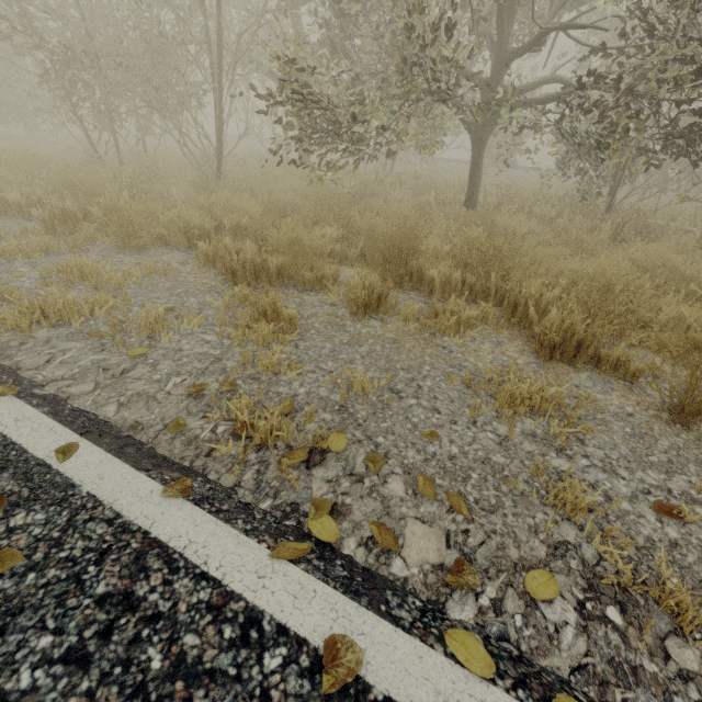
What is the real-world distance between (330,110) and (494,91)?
297 cm

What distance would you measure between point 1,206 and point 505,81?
18216mm

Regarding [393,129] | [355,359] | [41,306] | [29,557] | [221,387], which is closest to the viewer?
[29,557]

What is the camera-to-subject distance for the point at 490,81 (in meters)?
7.00

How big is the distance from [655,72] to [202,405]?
21.8 ft

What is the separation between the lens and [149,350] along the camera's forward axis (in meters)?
2.53

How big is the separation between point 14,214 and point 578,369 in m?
7.71

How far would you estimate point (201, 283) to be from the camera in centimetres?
366

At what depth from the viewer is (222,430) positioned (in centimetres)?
188

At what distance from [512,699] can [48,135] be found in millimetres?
21781

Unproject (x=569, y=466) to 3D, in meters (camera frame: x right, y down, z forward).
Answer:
(1.14, 0.60, 1.82)

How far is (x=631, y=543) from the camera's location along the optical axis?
5.10 ft

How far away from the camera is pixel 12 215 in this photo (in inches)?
208

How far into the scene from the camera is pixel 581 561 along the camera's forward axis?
146 cm

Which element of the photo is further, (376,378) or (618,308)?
(618,308)

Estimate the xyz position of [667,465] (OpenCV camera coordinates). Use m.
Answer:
(1.79, 0.65, 1.98)

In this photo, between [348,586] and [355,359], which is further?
[355,359]

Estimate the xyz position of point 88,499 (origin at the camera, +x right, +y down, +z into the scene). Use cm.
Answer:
(-100, 57, 134)

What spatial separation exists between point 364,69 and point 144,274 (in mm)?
8028

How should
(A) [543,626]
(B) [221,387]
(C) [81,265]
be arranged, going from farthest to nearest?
1. (C) [81,265]
2. (B) [221,387]
3. (A) [543,626]

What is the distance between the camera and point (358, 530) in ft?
4.83

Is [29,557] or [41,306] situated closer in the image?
[29,557]

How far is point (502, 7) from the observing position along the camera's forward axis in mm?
5898
